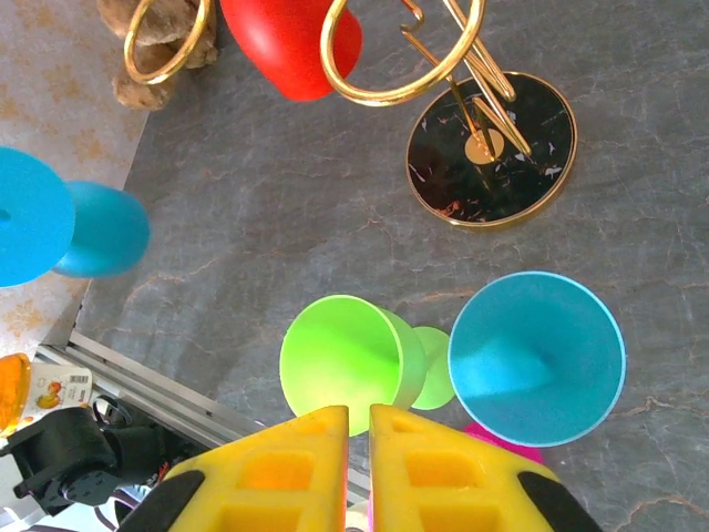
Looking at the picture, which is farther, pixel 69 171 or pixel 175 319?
pixel 69 171

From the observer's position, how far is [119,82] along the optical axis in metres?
0.563

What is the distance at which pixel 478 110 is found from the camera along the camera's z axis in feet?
1.325

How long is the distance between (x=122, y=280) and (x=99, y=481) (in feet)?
0.969

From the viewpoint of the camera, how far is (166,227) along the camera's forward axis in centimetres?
60.7

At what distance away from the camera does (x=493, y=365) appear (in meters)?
0.284

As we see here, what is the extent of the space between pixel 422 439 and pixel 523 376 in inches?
9.92

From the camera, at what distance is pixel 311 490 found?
6.0cm

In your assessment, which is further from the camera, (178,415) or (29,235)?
(178,415)

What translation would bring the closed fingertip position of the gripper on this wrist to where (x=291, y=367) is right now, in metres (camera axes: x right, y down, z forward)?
(-0.044, 0.033, 0.188)

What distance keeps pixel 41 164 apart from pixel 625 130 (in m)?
0.429

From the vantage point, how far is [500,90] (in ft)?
0.760

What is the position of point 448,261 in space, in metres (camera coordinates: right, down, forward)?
(0.085, -0.001, 0.415)

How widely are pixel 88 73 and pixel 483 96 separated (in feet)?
2.029

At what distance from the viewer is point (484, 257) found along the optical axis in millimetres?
399

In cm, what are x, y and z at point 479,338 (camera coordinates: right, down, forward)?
(7.4, 4.7, 26.8)

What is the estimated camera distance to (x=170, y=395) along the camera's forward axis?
54.0 cm

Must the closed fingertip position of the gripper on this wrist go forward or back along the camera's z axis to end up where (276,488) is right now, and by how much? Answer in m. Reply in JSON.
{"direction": "back", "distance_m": 0.021}

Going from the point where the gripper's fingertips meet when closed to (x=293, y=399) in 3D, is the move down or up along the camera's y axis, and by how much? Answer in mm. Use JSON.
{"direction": "down", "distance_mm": 50}

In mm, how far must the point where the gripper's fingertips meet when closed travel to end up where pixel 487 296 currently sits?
160

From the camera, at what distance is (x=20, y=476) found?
1.266 feet

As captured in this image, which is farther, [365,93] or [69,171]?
[69,171]

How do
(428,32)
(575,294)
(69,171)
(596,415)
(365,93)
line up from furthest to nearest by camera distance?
(69,171), (428,32), (575,294), (596,415), (365,93)

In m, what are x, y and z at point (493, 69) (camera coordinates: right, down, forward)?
(0.071, -0.101, 0.226)

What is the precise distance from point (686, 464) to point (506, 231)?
218 mm

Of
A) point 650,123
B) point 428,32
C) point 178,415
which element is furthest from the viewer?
point 178,415

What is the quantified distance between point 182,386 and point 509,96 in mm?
488
